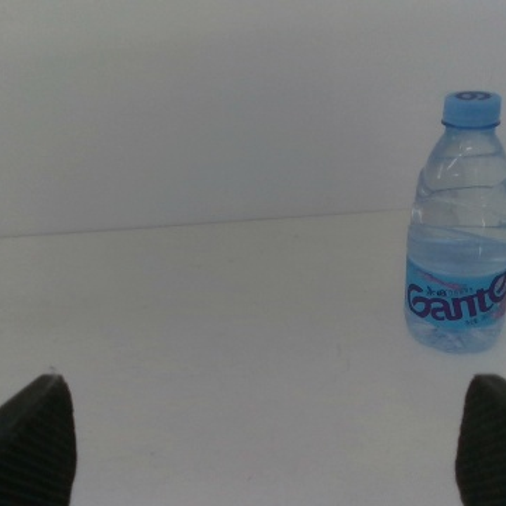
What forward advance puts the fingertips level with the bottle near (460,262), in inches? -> 10.1 inches
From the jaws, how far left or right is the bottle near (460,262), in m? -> 0.129 meters to the right
